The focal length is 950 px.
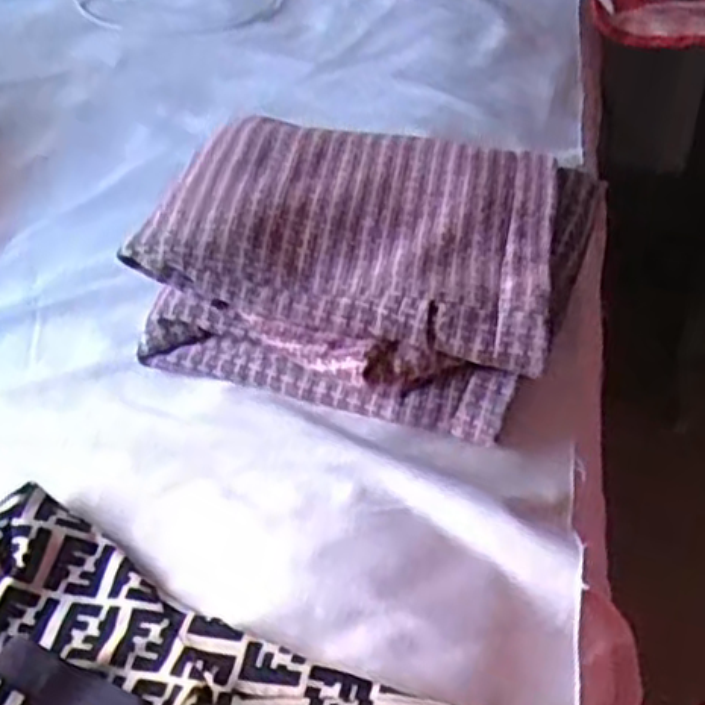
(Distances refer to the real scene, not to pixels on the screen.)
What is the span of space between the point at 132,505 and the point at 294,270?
18.0 centimetres

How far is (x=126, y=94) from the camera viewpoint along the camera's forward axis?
0.956 metres

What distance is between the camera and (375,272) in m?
0.613

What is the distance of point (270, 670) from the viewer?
498 mm

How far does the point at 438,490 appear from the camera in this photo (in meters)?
0.582

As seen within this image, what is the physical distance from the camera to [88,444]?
63.2 cm

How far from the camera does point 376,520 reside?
1.869 ft

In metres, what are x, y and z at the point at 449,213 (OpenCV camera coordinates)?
(0.067, -0.097, 0.660)

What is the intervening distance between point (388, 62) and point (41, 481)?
1.737ft

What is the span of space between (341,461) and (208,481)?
8.5 centimetres

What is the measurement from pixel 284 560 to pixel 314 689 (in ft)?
0.294

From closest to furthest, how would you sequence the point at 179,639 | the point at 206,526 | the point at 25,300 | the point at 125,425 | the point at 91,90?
the point at 179,639 < the point at 206,526 < the point at 125,425 < the point at 25,300 < the point at 91,90

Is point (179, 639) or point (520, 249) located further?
point (520, 249)

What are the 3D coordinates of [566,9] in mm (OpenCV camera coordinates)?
(229, -366, 1021)

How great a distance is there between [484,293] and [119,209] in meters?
0.370

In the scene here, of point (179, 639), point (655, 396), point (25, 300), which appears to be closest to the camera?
point (179, 639)

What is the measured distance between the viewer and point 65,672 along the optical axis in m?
0.497

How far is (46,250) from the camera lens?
2.614 ft

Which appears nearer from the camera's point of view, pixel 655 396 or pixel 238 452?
pixel 238 452

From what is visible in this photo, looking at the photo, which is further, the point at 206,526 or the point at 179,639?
the point at 206,526

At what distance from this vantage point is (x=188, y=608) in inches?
21.19

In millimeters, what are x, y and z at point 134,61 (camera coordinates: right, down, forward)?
(-224, -298, 994)

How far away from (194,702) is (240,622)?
5.8 cm
